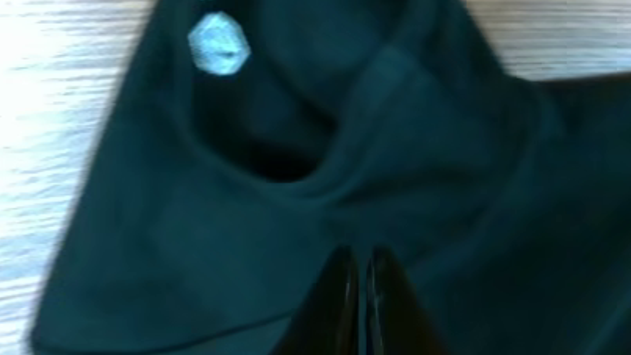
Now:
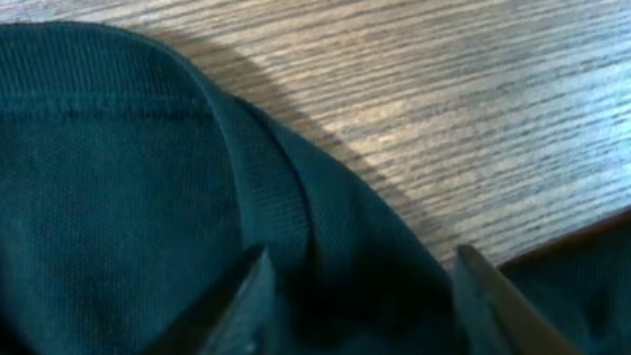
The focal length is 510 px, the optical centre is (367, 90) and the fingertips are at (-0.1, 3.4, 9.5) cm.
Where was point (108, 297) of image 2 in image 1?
[306, 30]
